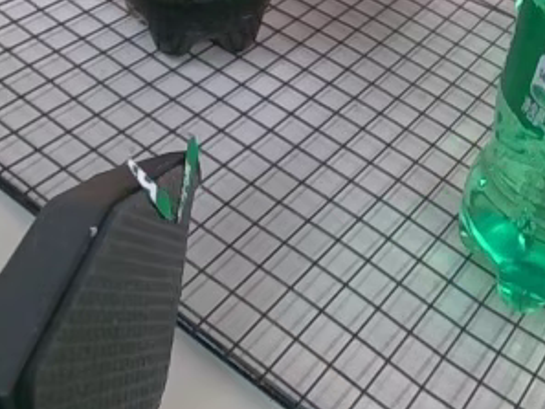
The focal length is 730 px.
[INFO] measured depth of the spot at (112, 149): 26.9 cm
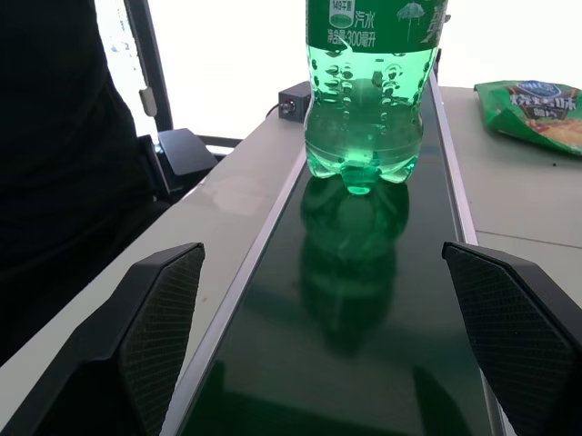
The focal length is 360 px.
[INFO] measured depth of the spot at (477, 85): 48.5 cm
